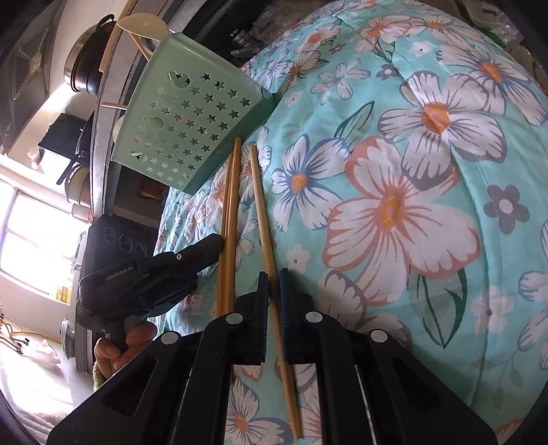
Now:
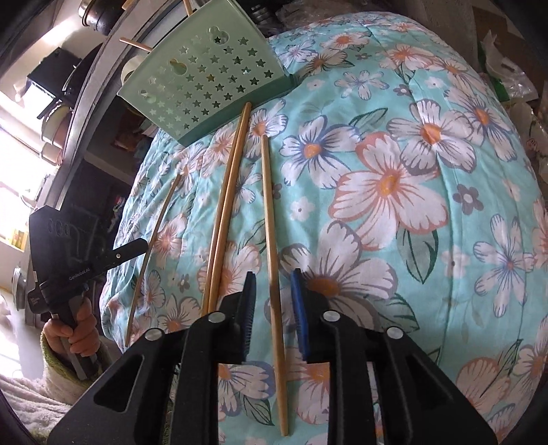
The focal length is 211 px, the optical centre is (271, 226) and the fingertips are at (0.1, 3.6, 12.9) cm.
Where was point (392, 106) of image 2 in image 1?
[379, 97]
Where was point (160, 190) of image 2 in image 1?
[177, 242]
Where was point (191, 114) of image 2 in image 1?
[186, 163]
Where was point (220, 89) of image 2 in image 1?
[203, 132]
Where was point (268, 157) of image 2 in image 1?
[262, 198]
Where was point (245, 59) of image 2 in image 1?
[215, 94]
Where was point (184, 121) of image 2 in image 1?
[182, 172]
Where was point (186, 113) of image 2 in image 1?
[181, 164]
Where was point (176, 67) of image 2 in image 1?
[154, 122]
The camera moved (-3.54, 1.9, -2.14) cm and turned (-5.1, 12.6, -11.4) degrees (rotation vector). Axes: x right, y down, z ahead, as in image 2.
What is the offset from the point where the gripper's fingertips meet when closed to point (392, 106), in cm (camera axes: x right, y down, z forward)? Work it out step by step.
Same point in image 1: (379, 97)
Lens distortion: too large to triangulate
Depth by eye ≈ 11.9 cm
Right of the camera ≈ 9.0 cm
Down from the camera ≈ -8.9 cm
From the fingertips = (right, down, depth) − fingertips = (9.0, -8.9, 11.9) − (0.1, 3.6, 12.9) = (8.9, -12.5, -1.0) cm
Between the fingers? no
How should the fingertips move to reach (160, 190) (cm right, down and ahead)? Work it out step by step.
Same point in image 1: (177, 242)
Lens distortion: too large to triangulate
Depth by eye ≈ 27.6 cm
Right of the camera ≈ -16.4 cm
Down from the camera ≈ -5.3 cm
From the fingertips = (right, down, depth) − fingertips = (-16.4, -5.3, 27.6) − (0.1, 3.6, 12.9) = (-16.5, -8.9, 14.7) cm
Between the fingers? no
